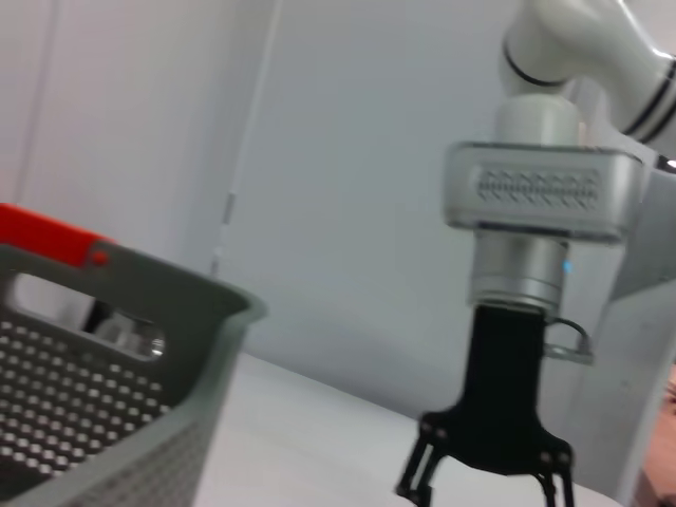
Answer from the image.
From the viewpoint of this shot, is the spot at x=458, y=319 under 20 inches away? Return a boolean. False
Compare the spot at x=175, y=252 with the spot at x=191, y=58: which one is closer to the camera? The spot at x=191, y=58.
Is the spot at x=405, y=426 nearer to the camera than the spot at x=207, y=333, or the other way round? The spot at x=207, y=333.
